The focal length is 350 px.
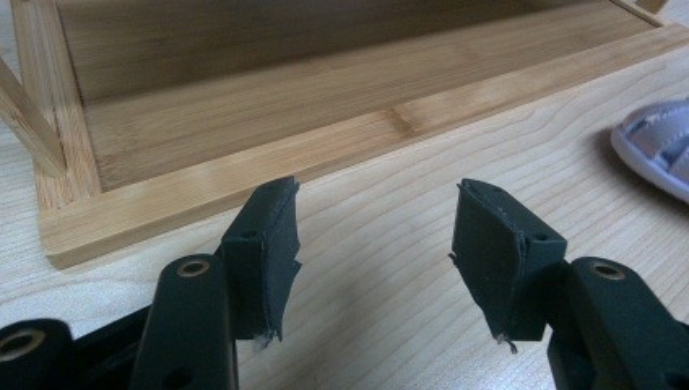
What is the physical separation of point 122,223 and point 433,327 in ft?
0.391

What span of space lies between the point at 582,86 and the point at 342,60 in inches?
6.62

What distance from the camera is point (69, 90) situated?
0.530 feet

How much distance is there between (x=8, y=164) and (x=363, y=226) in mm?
149

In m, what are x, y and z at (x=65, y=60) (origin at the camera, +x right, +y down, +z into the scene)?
(-0.139, -0.067, 0.174)

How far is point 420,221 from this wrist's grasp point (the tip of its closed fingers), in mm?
49

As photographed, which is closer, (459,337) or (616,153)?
(459,337)

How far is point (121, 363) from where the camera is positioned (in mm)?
63

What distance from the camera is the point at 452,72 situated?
0.221 m

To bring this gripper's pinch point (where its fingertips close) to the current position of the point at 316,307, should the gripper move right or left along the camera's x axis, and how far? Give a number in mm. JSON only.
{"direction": "left", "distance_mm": 20}

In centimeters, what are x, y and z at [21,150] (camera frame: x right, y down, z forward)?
(-13.8, -1.9, 15.0)

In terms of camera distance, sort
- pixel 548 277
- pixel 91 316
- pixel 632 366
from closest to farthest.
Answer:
pixel 632 366 < pixel 548 277 < pixel 91 316

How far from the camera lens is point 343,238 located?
0.146 m

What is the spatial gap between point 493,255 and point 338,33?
194 millimetres

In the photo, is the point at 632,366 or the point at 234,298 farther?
the point at 234,298

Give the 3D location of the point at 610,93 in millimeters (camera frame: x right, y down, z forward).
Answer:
(183, -70, 241)

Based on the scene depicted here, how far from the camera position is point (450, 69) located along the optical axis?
22.3 centimetres

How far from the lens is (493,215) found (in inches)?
3.21

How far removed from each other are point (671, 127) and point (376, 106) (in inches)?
5.93

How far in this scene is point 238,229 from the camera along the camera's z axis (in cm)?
7.8

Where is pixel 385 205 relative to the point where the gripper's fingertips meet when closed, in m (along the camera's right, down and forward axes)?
(0.009, -0.003, 0.045)

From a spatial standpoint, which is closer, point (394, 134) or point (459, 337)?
point (459, 337)

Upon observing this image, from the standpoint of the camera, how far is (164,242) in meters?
0.135

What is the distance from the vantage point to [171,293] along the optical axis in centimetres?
6.5

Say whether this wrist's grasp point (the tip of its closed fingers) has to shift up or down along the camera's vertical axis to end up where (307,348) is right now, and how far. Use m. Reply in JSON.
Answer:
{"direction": "down", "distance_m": 0.045}

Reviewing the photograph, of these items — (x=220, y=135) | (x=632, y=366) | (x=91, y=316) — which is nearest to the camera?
(x=632, y=366)

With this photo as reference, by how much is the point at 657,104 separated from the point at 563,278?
0.186 m
